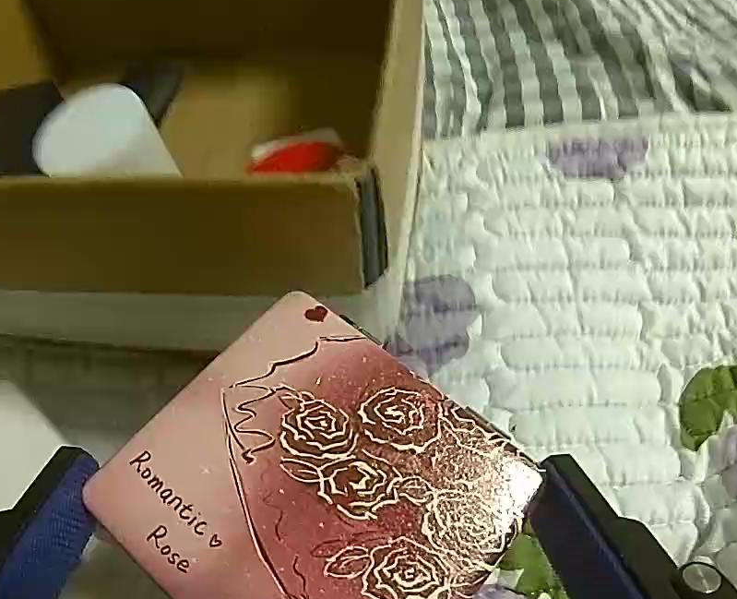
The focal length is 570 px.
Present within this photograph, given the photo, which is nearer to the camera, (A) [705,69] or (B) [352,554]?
(B) [352,554]

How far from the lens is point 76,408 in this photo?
0.620 feet

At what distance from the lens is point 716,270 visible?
0.20m

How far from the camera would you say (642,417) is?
0.17m

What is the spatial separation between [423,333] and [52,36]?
267 millimetres

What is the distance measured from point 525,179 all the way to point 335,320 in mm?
143

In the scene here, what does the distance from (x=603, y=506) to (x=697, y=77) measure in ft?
0.76

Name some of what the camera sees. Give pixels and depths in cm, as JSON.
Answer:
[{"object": "rose card", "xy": [318, 508], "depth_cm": 9.7}]

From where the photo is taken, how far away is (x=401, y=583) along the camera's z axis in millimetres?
91

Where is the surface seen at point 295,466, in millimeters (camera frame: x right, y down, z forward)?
(-13, 31, 101)

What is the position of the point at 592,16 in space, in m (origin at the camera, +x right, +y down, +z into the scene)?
(0.125, -0.152, 0.264)

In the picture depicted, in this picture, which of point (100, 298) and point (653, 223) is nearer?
point (100, 298)

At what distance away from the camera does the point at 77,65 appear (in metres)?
0.28

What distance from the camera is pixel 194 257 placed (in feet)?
0.42

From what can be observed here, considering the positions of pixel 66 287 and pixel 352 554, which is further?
pixel 66 287

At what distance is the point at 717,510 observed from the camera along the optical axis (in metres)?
0.15

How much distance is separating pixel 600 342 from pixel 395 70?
4.88 inches

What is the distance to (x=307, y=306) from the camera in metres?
0.12
